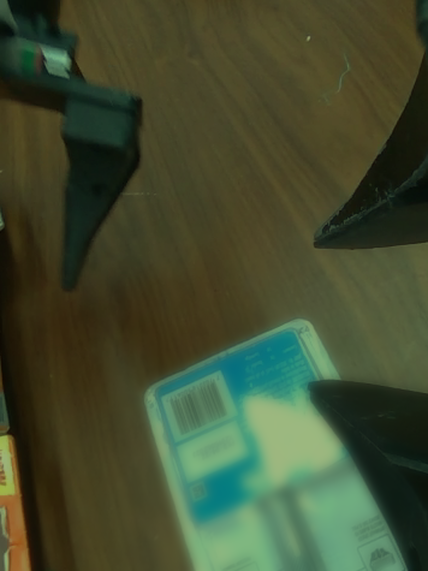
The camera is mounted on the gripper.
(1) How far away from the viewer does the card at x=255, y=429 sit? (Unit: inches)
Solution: 8.8 in
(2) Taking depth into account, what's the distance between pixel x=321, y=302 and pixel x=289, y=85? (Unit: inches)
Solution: 7.2 in
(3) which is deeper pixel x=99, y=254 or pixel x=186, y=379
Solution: pixel x=99, y=254
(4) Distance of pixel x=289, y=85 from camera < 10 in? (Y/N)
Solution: N
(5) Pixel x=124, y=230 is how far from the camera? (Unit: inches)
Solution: 13.0 in
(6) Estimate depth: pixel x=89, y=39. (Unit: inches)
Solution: 17.6 in
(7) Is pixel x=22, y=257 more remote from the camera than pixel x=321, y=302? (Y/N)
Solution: Y
